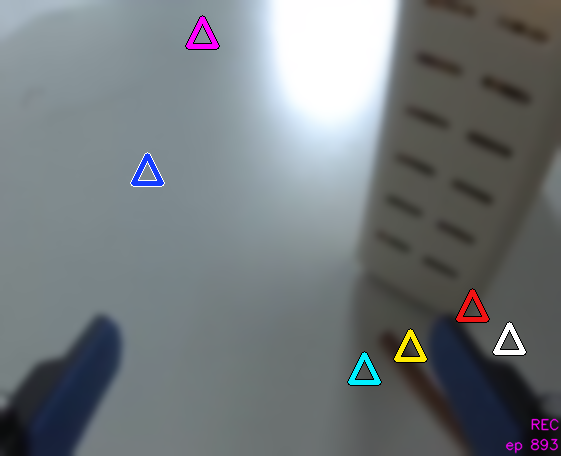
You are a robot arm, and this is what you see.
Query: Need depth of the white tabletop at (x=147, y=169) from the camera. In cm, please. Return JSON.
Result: {"value_cm": 30.5}
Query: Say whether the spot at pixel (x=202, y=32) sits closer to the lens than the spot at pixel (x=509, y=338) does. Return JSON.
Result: {"value": false}
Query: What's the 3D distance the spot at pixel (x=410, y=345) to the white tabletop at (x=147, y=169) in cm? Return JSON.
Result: {"value_cm": 22.6}
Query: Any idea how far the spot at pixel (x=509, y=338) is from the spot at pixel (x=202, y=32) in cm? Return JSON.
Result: {"value_cm": 54.7}
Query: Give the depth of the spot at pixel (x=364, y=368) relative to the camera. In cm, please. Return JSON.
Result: {"value_cm": 19.5}
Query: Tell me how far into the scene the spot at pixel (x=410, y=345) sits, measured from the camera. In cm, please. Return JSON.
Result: {"value_cm": 20.4}
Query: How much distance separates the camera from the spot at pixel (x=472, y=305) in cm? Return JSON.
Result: {"value_cm": 20.0}
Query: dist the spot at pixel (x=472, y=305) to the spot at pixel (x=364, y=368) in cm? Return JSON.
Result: {"value_cm": 6.6}
